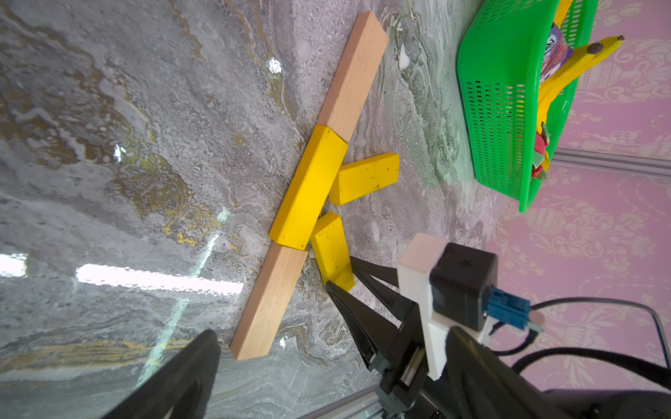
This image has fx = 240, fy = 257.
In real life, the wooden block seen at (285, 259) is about 0.089 m long.
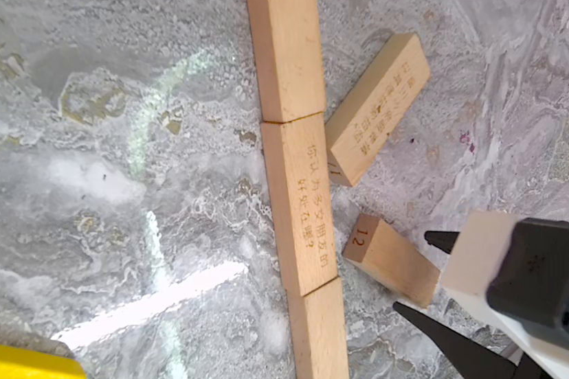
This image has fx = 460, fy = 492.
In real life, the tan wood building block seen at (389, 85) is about 0.078 m long.
